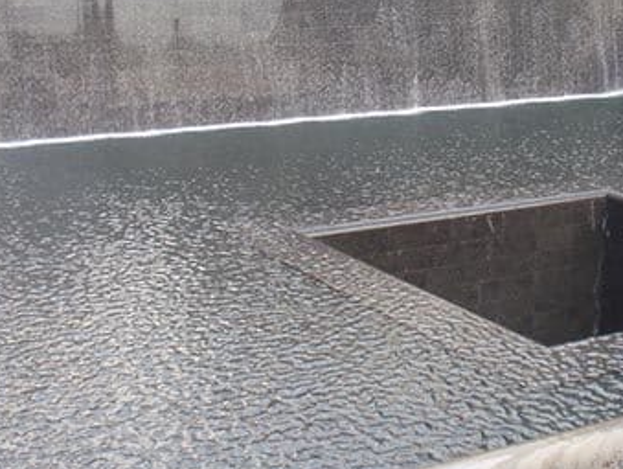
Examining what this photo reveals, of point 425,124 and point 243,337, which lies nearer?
point 243,337

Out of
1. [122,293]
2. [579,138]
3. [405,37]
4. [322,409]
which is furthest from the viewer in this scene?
[405,37]

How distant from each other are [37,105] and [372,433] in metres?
7.31

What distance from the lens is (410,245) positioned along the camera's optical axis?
25.7ft

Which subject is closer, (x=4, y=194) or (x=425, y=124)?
(x=4, y=194)

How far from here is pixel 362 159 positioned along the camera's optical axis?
1019 cm

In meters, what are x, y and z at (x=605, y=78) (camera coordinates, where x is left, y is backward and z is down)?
(-3.34, -14.27, -1.77)

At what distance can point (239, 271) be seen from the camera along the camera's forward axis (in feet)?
23.0

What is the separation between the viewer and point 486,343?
18.9 feet

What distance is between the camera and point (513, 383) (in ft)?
17.3

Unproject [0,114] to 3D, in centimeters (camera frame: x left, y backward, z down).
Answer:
(269, -1125, -104)

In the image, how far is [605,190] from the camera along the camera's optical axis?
866 centimetres

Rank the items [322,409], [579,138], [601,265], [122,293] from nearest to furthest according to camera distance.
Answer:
[322,409] → [122,293] → [601,265] → [579,138]

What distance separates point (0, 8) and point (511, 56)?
5.41 meters

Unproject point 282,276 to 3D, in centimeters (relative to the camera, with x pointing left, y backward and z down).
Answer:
(16, -688, 23)

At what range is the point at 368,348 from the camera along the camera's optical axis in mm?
5721

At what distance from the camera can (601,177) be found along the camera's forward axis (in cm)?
929

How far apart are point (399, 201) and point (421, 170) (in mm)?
1218

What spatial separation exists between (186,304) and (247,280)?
462 millimetres

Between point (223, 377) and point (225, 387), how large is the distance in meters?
0.11

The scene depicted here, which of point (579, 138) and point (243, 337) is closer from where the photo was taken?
point (243, 337)

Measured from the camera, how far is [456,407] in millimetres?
5053

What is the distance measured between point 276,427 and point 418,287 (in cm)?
243
